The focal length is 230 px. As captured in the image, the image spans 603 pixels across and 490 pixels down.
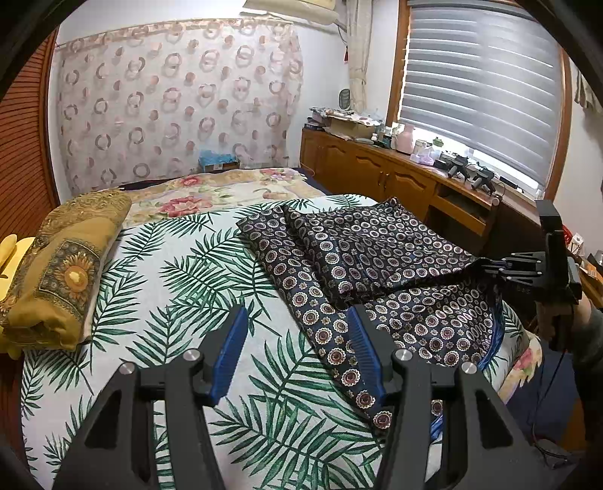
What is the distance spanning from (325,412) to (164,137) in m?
2.100

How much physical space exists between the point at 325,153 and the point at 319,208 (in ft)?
5.645

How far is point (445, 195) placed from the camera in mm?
1158

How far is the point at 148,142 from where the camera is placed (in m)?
1.474

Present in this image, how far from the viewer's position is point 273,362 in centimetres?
18.7

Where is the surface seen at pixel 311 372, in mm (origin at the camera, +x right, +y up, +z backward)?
(11, -106, -183)

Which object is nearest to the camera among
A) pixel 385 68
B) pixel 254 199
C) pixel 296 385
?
pixel 296 385

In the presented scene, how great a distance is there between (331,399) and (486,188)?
1496 mm

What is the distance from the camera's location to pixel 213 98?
156.8cm

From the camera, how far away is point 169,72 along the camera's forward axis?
1229 mm

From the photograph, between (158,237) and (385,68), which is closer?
(158,237)

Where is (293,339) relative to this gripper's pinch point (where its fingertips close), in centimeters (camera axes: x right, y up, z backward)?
(-0.6, -5.0, -7.9)

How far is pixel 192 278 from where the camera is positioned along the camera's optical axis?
0.850ft

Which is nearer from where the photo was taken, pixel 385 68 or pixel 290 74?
pixel 385 68

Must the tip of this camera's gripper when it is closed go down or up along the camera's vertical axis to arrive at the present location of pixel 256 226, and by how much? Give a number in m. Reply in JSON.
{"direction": "up", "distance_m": 0.068}

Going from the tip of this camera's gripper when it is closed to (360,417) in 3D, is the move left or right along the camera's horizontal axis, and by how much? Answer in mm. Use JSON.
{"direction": "right", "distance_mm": 50}

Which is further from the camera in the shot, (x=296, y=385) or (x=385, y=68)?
(x=385, y=68)

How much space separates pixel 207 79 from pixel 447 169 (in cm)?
200.5

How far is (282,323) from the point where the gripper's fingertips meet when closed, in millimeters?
102

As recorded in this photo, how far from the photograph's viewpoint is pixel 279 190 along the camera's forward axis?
1241mm

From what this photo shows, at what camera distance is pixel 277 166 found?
220.5 centimetres

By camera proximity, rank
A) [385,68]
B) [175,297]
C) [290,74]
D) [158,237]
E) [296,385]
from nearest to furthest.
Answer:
[296,385]
[175,297]
[158,237]
[385,68]
[290,74]

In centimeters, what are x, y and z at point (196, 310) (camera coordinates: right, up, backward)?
(-10.8, -6.3, -22.2)

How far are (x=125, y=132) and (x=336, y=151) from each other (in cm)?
181.8

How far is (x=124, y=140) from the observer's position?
1344 millimetres

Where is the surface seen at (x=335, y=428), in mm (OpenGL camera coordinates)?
(28, -139, -140)

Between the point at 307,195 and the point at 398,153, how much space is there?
2.916 feet
